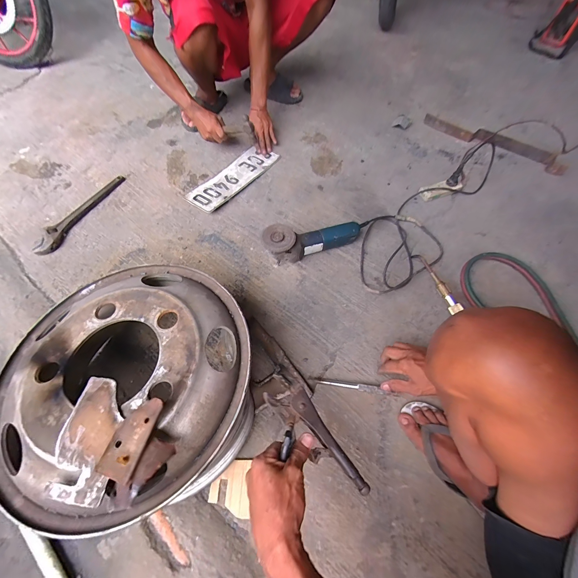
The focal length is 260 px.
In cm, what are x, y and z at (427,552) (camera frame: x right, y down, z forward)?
(24.7, 47.0, 45.5)

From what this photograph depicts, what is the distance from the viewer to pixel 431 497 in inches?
19.35

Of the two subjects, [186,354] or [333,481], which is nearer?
[186,354]

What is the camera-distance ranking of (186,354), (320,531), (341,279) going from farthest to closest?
(341,279) → (320,531) → (186,354)

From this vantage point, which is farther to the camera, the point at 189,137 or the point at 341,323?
the point at 189,137

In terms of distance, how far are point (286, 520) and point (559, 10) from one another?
2720 mm

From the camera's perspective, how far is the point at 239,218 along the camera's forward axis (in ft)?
2.821

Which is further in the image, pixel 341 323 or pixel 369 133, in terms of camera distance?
pixel 369 133

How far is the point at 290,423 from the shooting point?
393mm

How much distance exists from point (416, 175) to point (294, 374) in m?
0.837

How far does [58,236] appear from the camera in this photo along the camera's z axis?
81.7 cm

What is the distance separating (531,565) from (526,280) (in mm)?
658

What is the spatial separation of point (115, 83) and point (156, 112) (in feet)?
1.436

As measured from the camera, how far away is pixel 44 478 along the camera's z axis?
13.76 inches

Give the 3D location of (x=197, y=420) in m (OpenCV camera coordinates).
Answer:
(-0.136, 0.197, 0.381)

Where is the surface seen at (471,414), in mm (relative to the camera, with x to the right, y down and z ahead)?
(180, 124, 252)

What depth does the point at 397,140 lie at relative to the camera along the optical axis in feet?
3.374

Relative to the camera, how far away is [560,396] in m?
0.199

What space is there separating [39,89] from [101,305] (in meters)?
1.750

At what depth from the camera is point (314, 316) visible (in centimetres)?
67.1

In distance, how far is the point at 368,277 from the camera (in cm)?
72.1

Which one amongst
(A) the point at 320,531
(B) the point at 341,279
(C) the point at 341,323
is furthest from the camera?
(B) the point at 341,279

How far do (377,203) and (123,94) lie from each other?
1.438 meters
